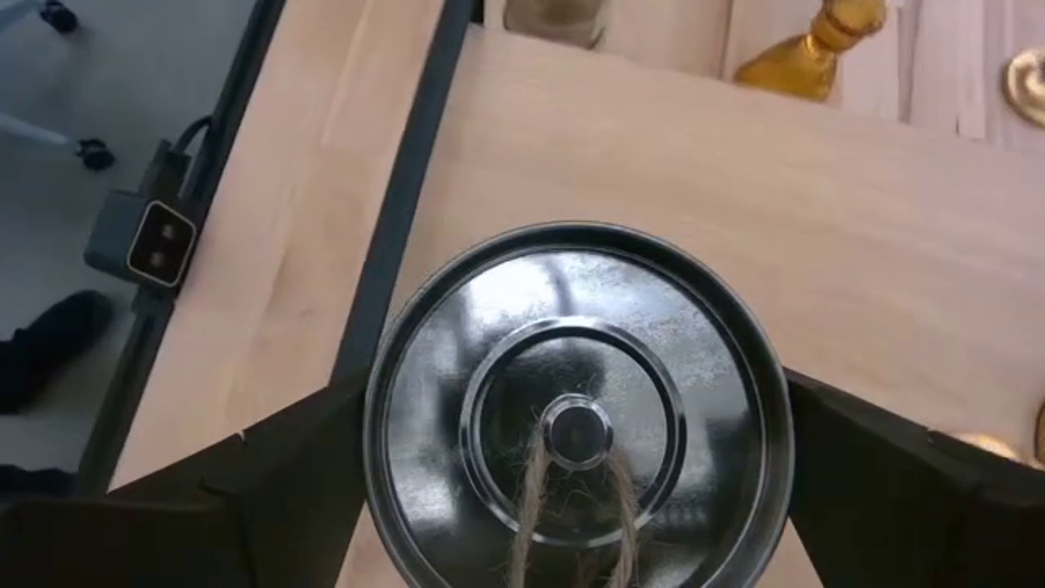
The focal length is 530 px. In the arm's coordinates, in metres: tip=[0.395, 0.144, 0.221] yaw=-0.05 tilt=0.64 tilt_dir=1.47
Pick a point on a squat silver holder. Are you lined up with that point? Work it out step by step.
Squat silver holder: pixel (582, 407)
Where the gripper would land, going straight down: (569, 387)
Offset right in the image ≈ 0.000 m
Offset up in the image ≈ -0.005 m
Image right, in the arm's axes = (cos(yaw), sin(yaw)) = (cos(-0.05), sin(-0.05)) = (0.999, -0.050)
Image up, in the arm's axes = (-sin(yaw), cos(yaw)) = (0.050, 0.999)
Move = offset right × image right + offset up × image up = 0.000 × (0.999, -0.050) + (-0.005) × (0.050, 0.999) = (0.000, -0.005) m
New position = tip + move = (0.395, 0.144) + (0.000, -0.005) = (0.395, 0.139) m
Length of the move = √(0.000² + (-0.005)²) = 0.005 m
Lined up (within 0.02 m)? 0.005 < 0.02, so yes
